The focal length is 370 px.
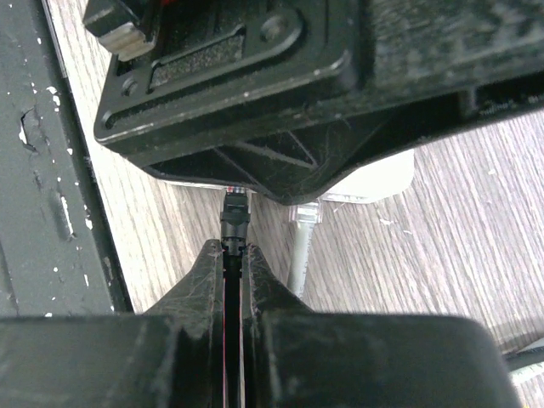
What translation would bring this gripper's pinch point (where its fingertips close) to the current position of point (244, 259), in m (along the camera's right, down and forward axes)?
(0.006, -0.002, -0.028)

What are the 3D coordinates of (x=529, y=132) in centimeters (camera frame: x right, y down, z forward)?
(12.0, -3.4, 18.1)

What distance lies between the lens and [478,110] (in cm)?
6.1

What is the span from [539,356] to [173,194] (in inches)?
6.58

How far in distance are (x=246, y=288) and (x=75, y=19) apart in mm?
147

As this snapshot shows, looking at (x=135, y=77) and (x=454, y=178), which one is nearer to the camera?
(x=135, y=77)

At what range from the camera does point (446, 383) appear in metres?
0.032

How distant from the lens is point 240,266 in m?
0.117

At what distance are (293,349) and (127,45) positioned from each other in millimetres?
60

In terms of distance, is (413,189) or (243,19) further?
(413,189)

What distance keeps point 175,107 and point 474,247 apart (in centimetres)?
15.9

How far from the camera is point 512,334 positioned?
17.0 centimetres

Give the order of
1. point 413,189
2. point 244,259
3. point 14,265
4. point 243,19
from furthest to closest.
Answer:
point 413,189 → point 14,265 → point 244,259 → point 243,19

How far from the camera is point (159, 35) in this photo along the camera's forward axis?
0.069 meters

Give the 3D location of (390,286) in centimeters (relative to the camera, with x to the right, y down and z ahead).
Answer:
(5.2, 3.6, 16.5)

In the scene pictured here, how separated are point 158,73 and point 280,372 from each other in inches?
2.19

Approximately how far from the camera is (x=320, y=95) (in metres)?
0.051

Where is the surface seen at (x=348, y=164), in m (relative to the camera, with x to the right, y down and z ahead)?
(0.020, -0.011, 0.101)

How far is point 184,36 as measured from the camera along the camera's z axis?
66 mm

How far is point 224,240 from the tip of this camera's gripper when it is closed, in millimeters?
16

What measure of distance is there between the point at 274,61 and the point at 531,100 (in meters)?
0.037

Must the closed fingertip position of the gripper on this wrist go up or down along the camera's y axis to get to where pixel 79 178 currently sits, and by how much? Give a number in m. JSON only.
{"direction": "up", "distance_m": 0.031}

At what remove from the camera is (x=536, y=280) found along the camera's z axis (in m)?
0.174

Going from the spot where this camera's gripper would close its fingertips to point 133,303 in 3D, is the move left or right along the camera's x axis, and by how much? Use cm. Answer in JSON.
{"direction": "left", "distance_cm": 4.3}

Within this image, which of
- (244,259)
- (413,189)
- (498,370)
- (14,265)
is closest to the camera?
(498,370)

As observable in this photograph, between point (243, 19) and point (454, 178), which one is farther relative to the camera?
point (454, 178)

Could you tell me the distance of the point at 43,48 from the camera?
0.155 meters
